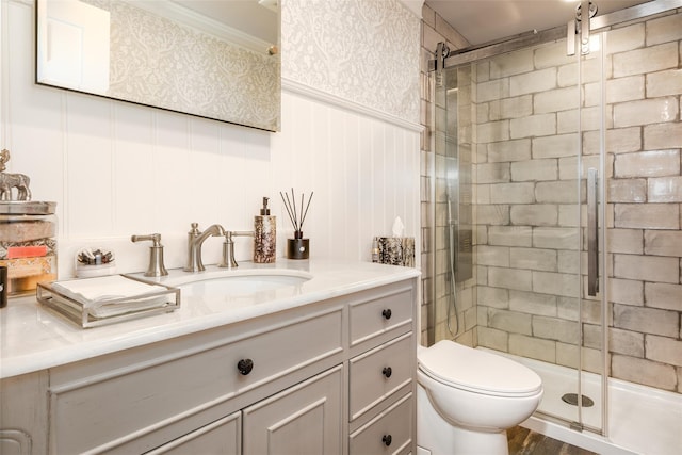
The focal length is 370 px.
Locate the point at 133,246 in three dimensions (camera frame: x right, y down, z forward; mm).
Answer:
(-606, 56, 1091)

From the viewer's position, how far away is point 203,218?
126 cm

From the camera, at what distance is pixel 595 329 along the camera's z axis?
2006mm

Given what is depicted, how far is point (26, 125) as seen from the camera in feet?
2.99

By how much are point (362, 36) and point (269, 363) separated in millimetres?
1679

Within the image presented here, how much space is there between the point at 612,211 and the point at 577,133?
67cm

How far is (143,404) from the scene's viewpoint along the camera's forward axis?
24.3 inches

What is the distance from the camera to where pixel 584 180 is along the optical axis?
203cm

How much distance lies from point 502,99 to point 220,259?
2.01 meters

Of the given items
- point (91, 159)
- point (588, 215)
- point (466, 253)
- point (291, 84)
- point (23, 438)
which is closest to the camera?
point (23, 438)

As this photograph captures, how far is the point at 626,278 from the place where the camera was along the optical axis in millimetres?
2367

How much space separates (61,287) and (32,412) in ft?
0.89

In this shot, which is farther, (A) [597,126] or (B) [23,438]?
(A) [597,126]

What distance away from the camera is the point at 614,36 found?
7.70 feet

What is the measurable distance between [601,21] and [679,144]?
922 mm

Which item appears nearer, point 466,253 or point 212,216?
point 212,216

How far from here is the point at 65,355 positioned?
1.69 feet

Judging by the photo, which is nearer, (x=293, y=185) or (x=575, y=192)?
(x=293, y=185)

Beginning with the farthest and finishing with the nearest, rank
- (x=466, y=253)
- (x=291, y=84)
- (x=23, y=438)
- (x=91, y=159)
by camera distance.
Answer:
(x=466, y=253)
(x=291, y=84)
(x=91, y=159)
(x=23, y=438)

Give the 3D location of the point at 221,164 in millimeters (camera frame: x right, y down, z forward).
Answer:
(-422, -221, 1313)

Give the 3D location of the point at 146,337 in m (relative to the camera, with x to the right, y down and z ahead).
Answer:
(-0.31, 0.17, 0.59)

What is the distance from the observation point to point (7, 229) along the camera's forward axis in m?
0.77

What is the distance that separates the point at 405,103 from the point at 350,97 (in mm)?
504
